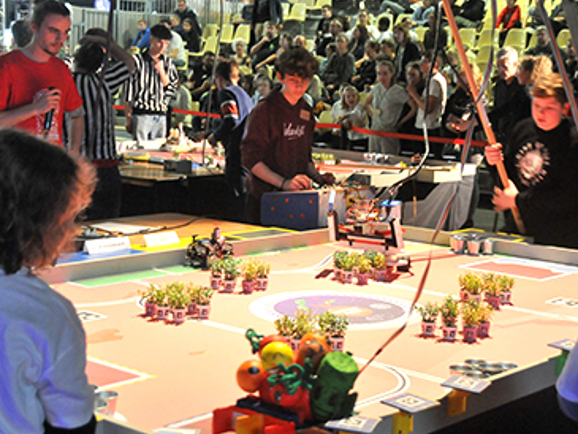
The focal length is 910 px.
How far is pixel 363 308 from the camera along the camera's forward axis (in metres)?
2.99

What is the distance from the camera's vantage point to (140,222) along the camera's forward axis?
428cm

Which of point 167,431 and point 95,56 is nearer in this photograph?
point 167,431

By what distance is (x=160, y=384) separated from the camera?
219 centimetres

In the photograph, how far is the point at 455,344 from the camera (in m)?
2.60

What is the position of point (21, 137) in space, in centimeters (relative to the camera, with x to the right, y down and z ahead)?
(-46, -14, 160)

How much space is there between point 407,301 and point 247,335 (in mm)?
1107

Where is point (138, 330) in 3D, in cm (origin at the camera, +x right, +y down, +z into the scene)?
(-43, 32, 264)

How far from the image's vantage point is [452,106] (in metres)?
8.12

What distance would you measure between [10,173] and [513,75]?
232 inches

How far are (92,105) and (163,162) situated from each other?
5.54ft

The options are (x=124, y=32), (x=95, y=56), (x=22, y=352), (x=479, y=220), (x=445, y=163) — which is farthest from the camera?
(x=124, y=32)

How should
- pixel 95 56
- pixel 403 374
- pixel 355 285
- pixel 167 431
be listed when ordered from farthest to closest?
pixel 95 56 > pixel 355 285 > pixel 403 374 > pixel 167 431

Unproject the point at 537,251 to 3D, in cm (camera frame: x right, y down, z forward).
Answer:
(108, 15, 391)

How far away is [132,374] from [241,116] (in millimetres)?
4053

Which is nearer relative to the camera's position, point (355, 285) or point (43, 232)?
point (43, 232)

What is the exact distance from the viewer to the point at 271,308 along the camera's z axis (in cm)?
293

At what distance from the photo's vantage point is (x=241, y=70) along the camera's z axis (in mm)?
13879

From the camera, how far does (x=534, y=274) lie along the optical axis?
358cm

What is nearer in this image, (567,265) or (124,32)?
(567,265)

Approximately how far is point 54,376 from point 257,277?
1.68 m

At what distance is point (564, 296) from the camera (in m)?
3.20

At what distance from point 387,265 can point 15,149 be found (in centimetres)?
205
